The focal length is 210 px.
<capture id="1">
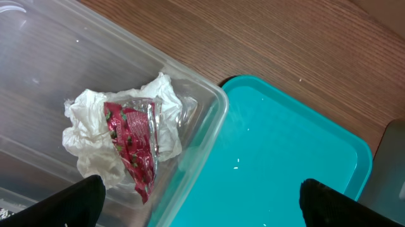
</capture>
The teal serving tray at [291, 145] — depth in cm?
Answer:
~33.8 centimeters
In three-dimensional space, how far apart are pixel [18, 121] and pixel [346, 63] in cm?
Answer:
~51.1 centimeters
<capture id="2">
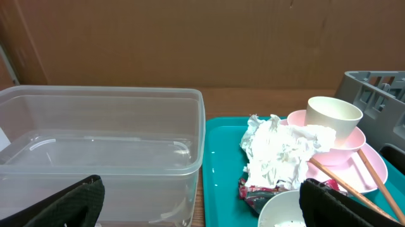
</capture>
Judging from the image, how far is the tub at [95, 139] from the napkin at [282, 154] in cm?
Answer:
~32.5 centimeters
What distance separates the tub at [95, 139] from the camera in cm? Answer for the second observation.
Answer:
~38.1 centimeters
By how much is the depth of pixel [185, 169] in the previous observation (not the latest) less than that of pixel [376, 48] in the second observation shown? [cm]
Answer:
27.5 centimeters
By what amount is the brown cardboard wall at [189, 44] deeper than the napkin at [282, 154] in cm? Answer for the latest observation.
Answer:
~25.2 centimeters
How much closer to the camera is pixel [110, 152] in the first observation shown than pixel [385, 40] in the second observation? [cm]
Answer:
29.6 centimeters
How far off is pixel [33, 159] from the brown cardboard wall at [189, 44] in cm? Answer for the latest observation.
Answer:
~40.9 centimeters
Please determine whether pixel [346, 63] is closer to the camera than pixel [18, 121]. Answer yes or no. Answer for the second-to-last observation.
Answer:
No
